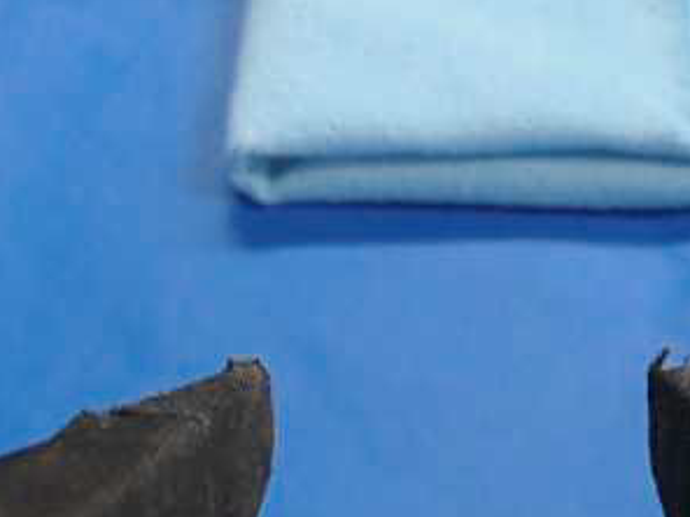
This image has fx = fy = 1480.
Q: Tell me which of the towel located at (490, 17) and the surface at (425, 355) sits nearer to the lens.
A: the surface at (425, 355)
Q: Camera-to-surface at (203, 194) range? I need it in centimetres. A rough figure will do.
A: around 42 cm
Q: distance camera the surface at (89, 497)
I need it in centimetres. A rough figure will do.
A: around 10 cm
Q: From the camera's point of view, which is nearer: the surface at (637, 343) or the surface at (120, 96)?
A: the surface at (637, 343)
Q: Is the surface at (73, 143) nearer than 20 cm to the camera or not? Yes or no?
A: no
